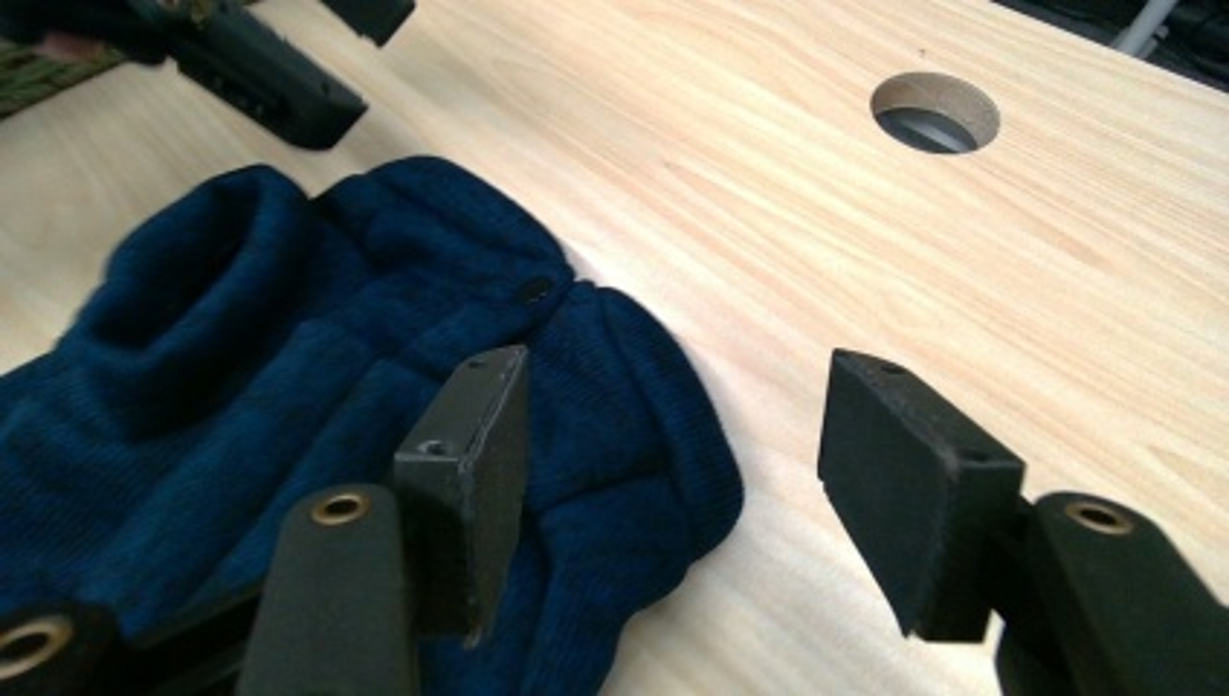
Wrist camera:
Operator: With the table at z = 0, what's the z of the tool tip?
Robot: 0.074 m
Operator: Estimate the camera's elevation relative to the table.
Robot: 0.175 m
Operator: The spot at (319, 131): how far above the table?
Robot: 0.062 m
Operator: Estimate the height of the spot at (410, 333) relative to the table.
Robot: 0.033 m
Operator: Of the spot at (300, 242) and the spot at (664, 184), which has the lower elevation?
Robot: The spot at (664, 184)
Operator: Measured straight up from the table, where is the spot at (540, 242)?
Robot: 0.021 m
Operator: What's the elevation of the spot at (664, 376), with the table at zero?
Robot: 0.025 m
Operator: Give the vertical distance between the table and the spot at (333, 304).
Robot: 0.032 m
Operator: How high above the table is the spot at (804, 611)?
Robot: 0.000 m
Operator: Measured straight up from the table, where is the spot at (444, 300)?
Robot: 0.028 m
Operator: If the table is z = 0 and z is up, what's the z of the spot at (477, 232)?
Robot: 0.024 m
